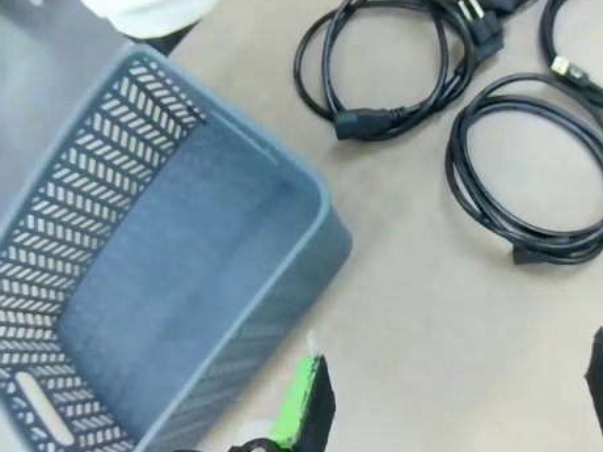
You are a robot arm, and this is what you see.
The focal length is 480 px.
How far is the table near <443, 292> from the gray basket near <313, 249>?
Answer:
Best guess: 13.1 cm.
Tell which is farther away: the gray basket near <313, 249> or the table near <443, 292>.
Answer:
I think the table.
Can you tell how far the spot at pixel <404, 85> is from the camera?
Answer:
The depth is 40.6 cm.
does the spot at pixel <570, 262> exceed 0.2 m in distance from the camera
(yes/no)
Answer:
Yes.
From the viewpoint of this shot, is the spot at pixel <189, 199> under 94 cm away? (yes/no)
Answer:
Yes.
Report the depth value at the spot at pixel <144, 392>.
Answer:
The camera is 41.4 cm from the spot at pixel <144, 392>.
